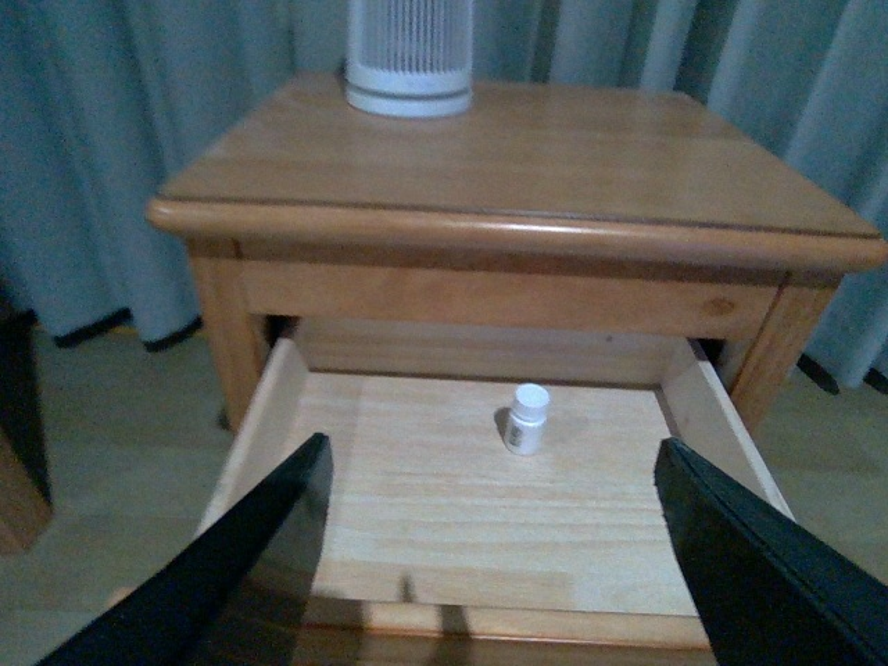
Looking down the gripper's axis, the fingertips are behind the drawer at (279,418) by 25.4 cm.
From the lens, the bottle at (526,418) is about 41.0 cm away.
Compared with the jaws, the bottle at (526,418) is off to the right.
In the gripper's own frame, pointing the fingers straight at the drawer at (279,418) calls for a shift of 13.2 cm left and 18.9 cm down.
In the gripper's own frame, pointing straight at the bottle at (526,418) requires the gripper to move down.
